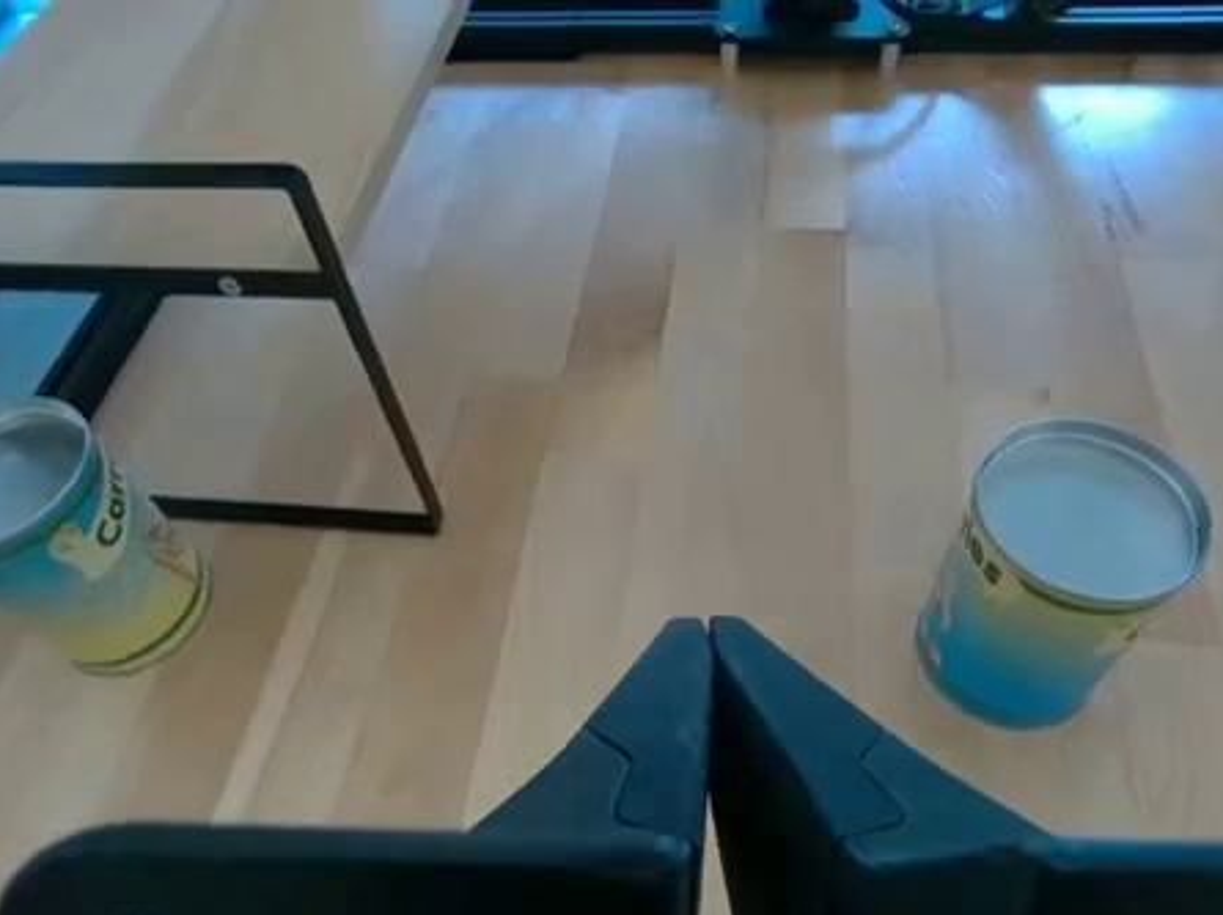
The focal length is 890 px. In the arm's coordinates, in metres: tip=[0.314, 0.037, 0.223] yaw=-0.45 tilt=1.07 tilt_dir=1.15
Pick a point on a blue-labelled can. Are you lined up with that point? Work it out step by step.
Blue-labelled can: at (1078, 550)
Where the gripper would land if lowered straight down: below the picture
Gap right in the picture ≈ 0.121 m
Gap up in the picture ≈ 0.106 m
Picture right, in the arm's axes = (cos(yaw), sin(yaw)) = (cos(-0.45), sin(-0.45)) = (0.900, -0.435)
Picture up, in the arm's axes = (-sin(yaw), cos(yaw)) = (0.435, 0.900)
Move = gap right × picture right + gap up × picture up = 0.121 × (0.900, -0.435) + 0.106 × (0.435, 0.900) = (0.155, 0.043) m
Target = tip + move = (0.314, 0.037) + (0.155, 0.043) = (0.469, 0.080) m
Length of the move = √(0.155² + 0.043²) = 0.161 m
Lined up (within 0.02 m)? 0.161 ≥ 0.02, so no
